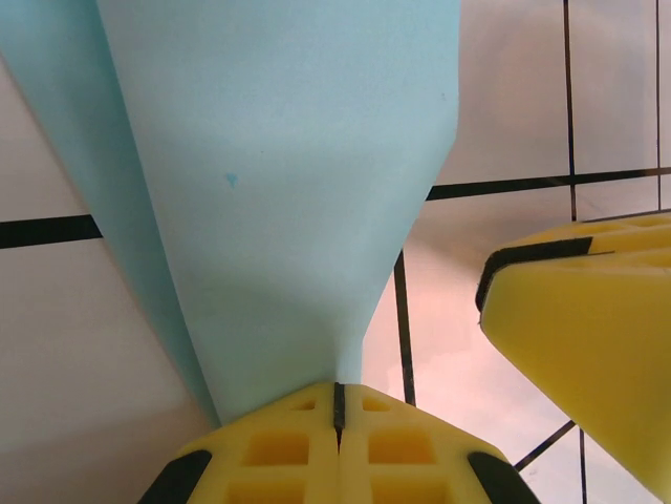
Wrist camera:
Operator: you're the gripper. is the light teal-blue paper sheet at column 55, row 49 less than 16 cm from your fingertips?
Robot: yep
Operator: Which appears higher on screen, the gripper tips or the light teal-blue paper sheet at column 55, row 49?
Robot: the light teal-blue paper sheet at column 55, row 49
